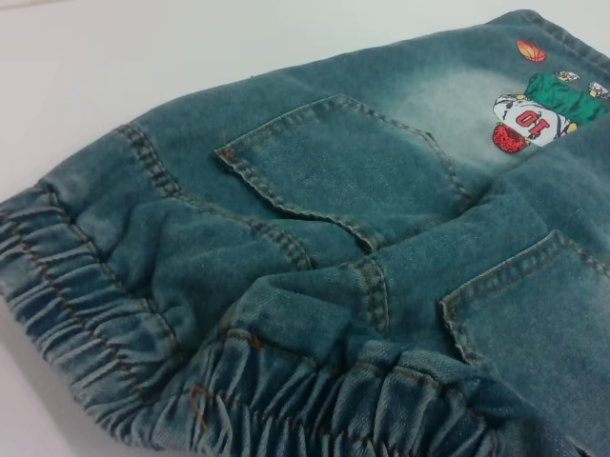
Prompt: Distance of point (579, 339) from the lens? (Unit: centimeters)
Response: 29 cm

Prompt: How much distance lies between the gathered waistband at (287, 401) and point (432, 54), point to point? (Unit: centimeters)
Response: 31 cm

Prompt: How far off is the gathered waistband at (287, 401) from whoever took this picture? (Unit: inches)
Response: 9 in

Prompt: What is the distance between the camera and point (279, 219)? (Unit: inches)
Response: 11 in

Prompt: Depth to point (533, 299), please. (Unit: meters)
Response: 0.30 m

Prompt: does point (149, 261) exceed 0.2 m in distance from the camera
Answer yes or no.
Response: Yes

